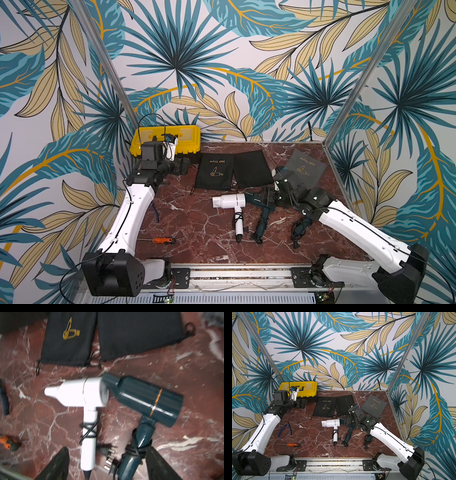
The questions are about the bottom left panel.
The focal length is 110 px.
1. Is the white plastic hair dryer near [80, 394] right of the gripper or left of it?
left
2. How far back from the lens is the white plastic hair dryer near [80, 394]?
26.3 cm
